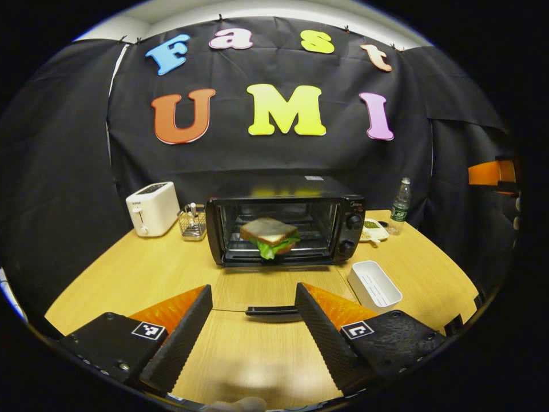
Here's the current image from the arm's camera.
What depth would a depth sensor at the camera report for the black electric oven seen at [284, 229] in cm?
43.6
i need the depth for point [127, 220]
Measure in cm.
73.5
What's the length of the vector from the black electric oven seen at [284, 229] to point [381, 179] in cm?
71.6
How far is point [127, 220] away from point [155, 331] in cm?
99.2
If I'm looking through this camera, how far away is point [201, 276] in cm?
38.4
